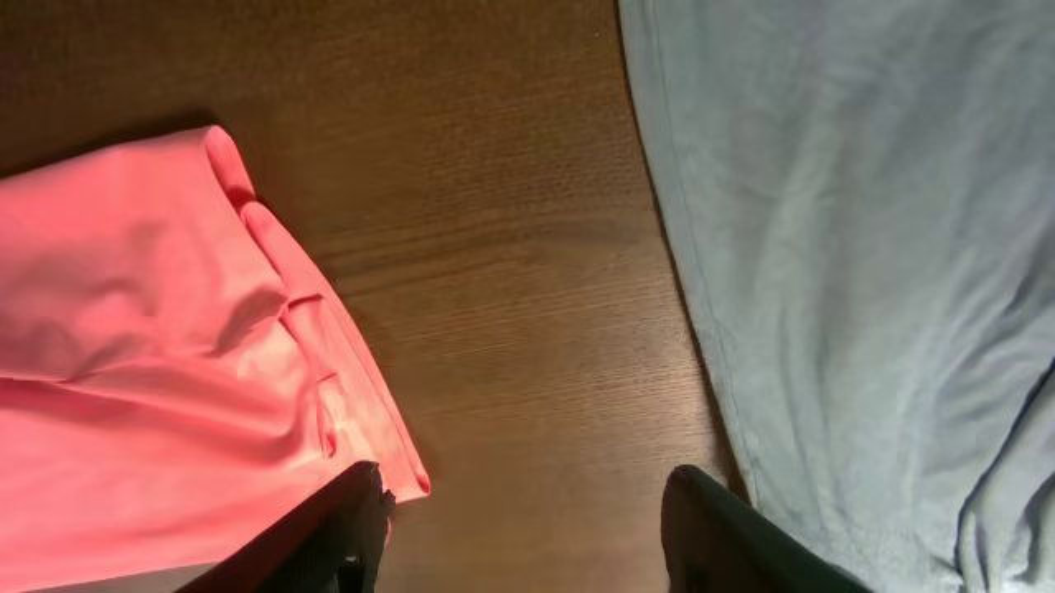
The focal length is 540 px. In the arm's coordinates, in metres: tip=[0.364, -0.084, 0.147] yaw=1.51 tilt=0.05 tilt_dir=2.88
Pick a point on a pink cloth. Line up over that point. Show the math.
Pink cloth: at (195, 401)
Where the gripper would land: (521, 242)
Gap right in the picture: about -0.147 m
Gap up in the picture: about -0.066 m
Picture right, in the arm's axes = (cos(yaw), sin(yaw)) = (cos(1.51), sin(1.51)) = (0.061, 0.998)
Picture up, in the arm's axes = (-sin(yaw), cos(yaw)) = (-0.998, 0.061)
Move = gap right * picture right + gap up * picture up = -0.147 * (0.061, 0.998) + (-0.066) * (-0.998, 0.061) = (0.057, -0.151) m
Goal = tip + move = (0.364, -0.084) + (0.057, -0.151) = (0.421, -0.235) m
Length of the move = sqrt(0.057^2 + (-0.151)^2) = 0.161 m
Lined up before moving (within 0.02 m)? 0.161 >= 0.02, so no
